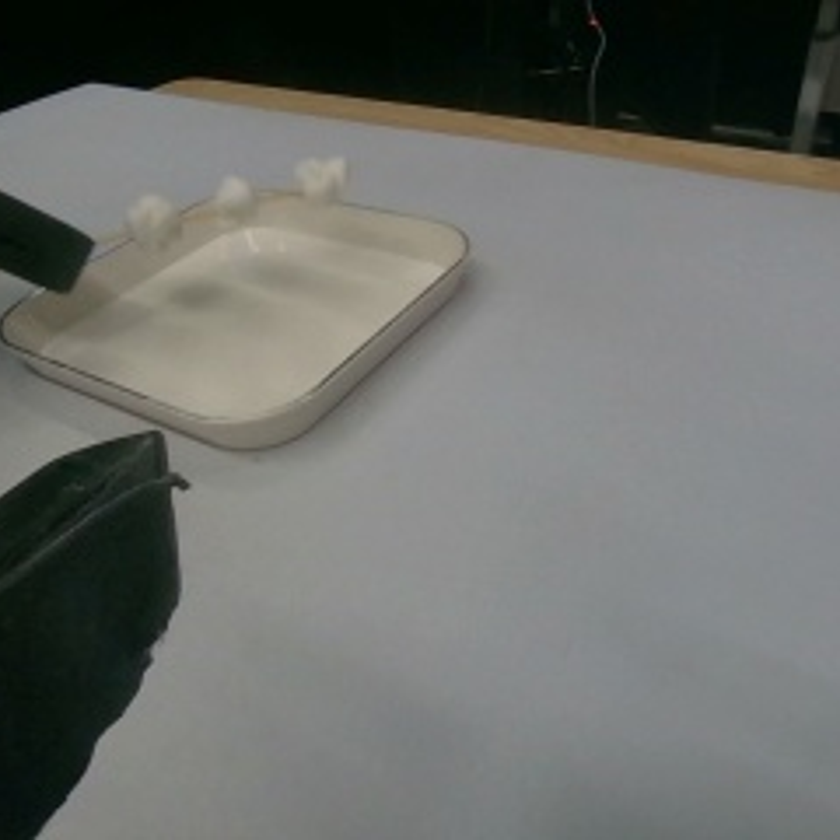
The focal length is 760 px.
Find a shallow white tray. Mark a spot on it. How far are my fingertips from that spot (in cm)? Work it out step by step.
Where the fingertips would meet: pixel (527, 478), depth ≈ 11.2 cm
Shallow white tray: pixel (225, 330), depth ≈ 30.8 cm
Forward = object depth − fingertip depth = 30.8 − 11.2 = 19.6 cm
Right of the fingertips ≈ -10.6 cm
Down from the fingertips ≈ -4.5 cm
Straight-line distance = √(forward² + right² + down²) = √(19.6² + (-10.6)² + (-4.5)²) = 22.7 cm
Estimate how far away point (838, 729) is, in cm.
16.7
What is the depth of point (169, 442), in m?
0.26
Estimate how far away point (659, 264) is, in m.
0.33
